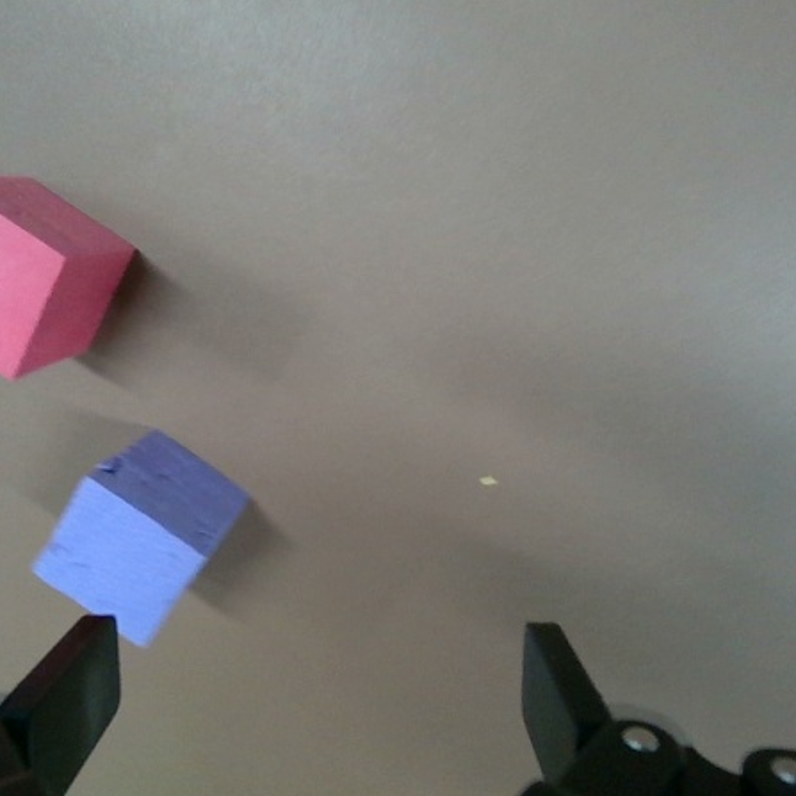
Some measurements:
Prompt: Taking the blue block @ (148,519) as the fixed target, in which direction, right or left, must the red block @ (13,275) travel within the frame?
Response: right

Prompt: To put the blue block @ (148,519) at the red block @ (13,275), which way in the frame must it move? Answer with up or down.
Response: up

